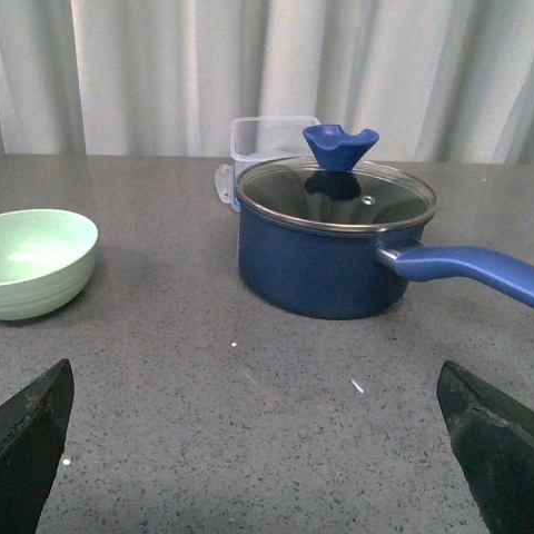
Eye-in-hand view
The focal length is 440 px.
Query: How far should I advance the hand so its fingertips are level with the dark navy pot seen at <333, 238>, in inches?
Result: 8.6
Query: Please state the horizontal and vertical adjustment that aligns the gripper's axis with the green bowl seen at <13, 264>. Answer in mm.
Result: left: 198 and down: 136
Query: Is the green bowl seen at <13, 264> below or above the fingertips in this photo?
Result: Above.
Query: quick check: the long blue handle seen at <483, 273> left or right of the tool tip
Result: right
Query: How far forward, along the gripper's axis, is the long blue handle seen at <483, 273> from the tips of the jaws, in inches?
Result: 6.0
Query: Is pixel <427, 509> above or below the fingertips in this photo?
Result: Below.
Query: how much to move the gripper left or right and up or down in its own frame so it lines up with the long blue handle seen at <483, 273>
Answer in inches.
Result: right: 6.1 and down: 2.4
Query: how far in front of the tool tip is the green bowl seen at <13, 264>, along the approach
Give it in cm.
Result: 29.4
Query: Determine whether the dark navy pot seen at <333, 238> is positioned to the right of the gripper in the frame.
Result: Yes.
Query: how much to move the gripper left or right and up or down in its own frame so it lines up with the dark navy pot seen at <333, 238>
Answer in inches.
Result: right: 3.2 and down: 2.8
